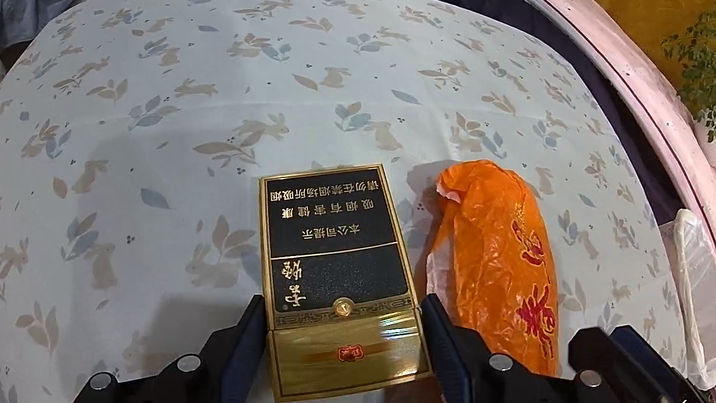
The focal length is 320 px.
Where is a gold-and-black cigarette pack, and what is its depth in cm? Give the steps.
Pixel: (340, 279)
Opposite edges: (263, 291), (409, 273)
Size in pixels = sqrt((409 - 263)^2 + (291 - 273)^2) = 147 px
Real size ≈ 5.4 cm
Depth = focal length * real size / size in pixels = 320 * 5.4 / 147 = 11.8 cm
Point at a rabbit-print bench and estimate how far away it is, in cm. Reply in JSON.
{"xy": [132, 137], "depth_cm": 15.1}
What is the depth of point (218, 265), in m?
0.130
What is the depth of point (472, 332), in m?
0.091
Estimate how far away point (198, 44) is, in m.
0.196
